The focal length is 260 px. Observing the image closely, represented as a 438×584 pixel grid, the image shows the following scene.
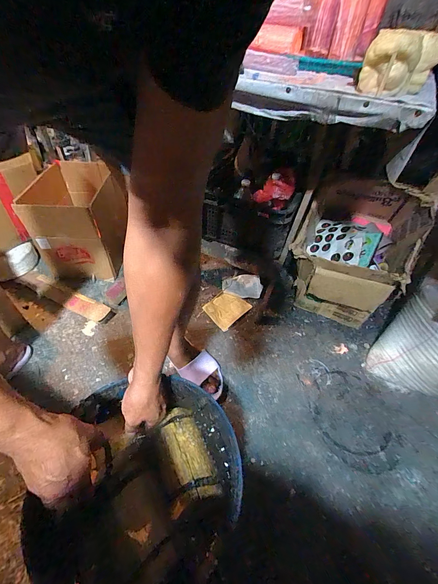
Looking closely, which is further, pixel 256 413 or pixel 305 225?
pixel 305 225

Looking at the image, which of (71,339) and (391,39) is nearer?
(391,39)

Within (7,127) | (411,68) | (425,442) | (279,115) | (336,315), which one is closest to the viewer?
(7,127)

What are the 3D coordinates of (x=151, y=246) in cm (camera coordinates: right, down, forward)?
(-8.2, -5.6, 31.9)

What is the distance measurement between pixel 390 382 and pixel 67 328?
1080 millimetres

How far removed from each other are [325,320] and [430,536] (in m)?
0.610

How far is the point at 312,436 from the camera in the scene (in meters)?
0.725

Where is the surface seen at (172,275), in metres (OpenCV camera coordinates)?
(-0.059, -0.021, 0.332)

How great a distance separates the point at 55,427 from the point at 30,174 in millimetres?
993

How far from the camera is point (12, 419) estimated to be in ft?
0.944

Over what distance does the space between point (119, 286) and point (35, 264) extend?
367mm

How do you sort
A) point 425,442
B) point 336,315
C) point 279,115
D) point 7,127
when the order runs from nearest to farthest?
1. point 7,127
2. point 279,115
3. point 425,442
4. point 336,315

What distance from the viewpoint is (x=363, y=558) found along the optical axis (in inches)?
22.01

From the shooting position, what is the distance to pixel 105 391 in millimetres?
474

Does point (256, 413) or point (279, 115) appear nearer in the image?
point (279, 115)

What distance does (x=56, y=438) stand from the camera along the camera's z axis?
1.031ft

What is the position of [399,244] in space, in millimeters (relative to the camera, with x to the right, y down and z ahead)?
(594, -157, 867)

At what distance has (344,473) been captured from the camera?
67.8 centimetres

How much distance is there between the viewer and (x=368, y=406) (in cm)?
80.0

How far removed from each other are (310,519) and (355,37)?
3.420 ft

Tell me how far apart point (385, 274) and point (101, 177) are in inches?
44.42

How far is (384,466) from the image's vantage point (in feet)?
2.278

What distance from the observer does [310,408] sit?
2.560ft
